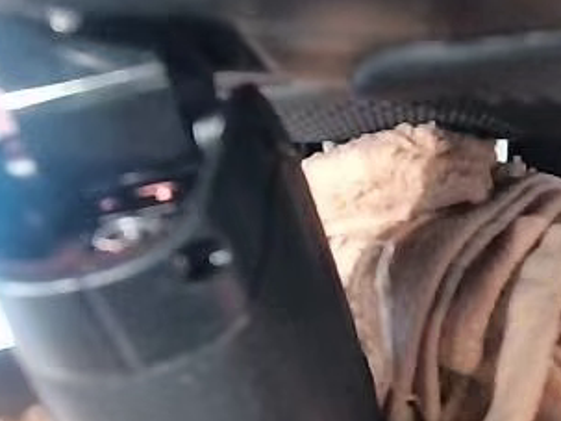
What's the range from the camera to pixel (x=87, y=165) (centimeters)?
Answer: 6.3 centimeters
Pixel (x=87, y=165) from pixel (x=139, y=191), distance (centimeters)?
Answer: 0.5 centimeters
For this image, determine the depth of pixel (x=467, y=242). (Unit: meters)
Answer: 0.079 meters
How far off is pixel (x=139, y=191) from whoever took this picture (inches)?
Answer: 2.4 inches
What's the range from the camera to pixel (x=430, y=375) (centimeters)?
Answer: 7.8 centimeters
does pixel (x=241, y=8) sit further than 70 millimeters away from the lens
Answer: no
